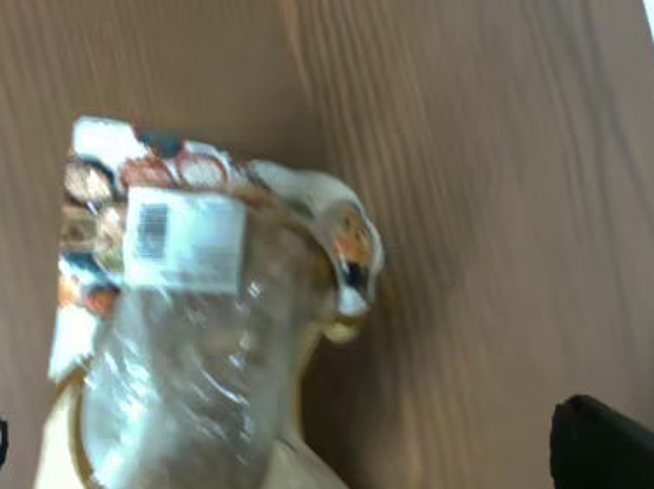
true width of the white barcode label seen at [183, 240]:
0.049 m.
